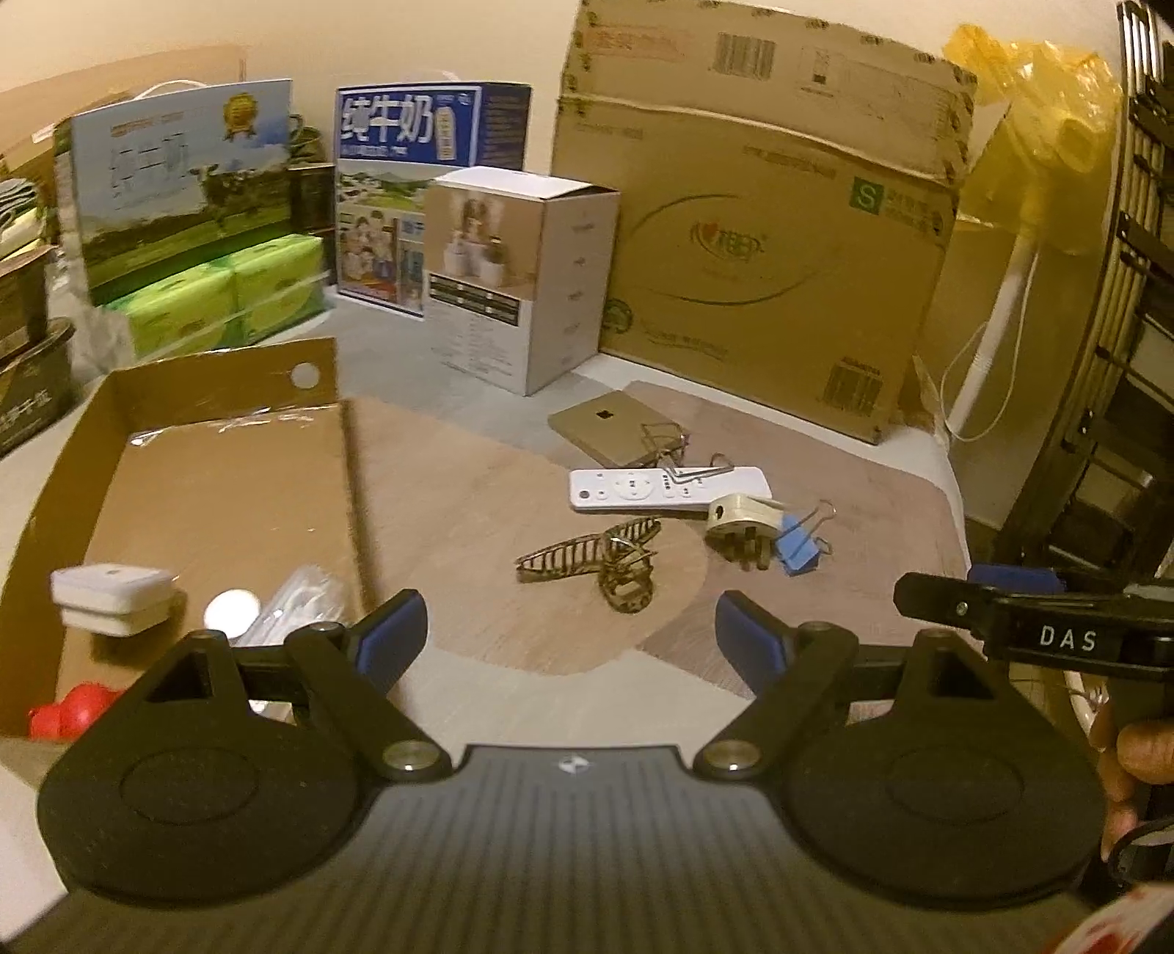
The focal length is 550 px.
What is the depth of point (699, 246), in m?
0.488
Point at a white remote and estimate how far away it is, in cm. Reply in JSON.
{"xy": [650, 488], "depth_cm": 38.8}
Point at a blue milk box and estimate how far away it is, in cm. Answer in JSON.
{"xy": [401, 133], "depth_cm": 49.7}
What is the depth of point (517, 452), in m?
0.427
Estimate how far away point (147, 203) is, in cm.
37.4
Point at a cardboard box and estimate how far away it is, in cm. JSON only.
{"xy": [519, 246], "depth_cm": 42.1}
